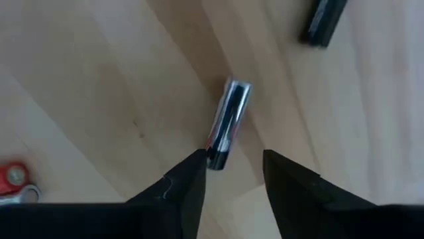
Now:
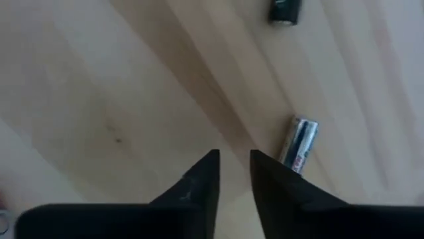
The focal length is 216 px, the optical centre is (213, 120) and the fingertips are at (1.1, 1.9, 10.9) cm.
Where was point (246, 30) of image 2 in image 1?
[275, 45]
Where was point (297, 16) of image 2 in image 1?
[328, 40]
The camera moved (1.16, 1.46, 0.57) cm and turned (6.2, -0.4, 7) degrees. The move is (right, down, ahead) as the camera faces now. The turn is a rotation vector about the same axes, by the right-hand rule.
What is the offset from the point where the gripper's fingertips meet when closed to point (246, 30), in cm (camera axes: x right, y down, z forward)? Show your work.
Match in image 1: (275, 45)
Lens distortion: small
With the camera's turn undone = (275, 45) rotated by (-6.2, 0.4, -7) degrees = (267, 63)
Shift in y = 63 - 30 = 33 px
Pixels from centre = 63 - 120 = -57 px
Depth = (focal length * move down - pixels from centre * move ahead) / shift = (216 * 1.46 - (-57) * 0.57) / 33 = (315.36 - (-32.49)) / 33 = 347.85 / 33 = 10.5 cm
Right of the camera = (x - centre x) * depth / focal length = (246 - 213) * 10.5 / 216 = 1.6 cm
Down from the camera = (y - centre y) * depth / focal length = (30 - 120) * 10.5 / 216 = -4.4 cm
Offset = (right, down, depth) - fingertips = (1.6, -4.4, 10.5) - (1.1, 1.9, 10.9) = (0.5, -6.3, -0.4) cm
Between the fingers? no
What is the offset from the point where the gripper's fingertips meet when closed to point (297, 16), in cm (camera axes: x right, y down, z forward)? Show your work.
Match in image 1: (328, 40)
Lens distortion: small
With the camera's turn undone = (328, 40) rotated by (-6.2, 0.4, -7) degrees = (317, 53)
Shift in y = 53 - 16 = 37 px
Pixels from centre = 53 - 120 = -67 px
Depth = (focal length * move down - pixels from centre * move ahead) / shift = (216 * 1.46 - (-67) * 0.57) / 37 = (315.36 - (-38.19)) / 37 = 353.55 / 37 = 9.6 cm
Right of the camera = (x - centre x) * depth / focal length = (297 - 213) * 9.6 / 216 = 3.7 cm
Down from the camera = (y - centre y) * depth / focal length = (16 - 120) * 9.6 / 216 = -4.6 cm
Offset = (right, down, depth) - fingertips = (3.7, -4.6, 9.6) - (1.1, 1.9, 10.9) = (2.6, -6.5, -1.3) cm
Between the fingers? no
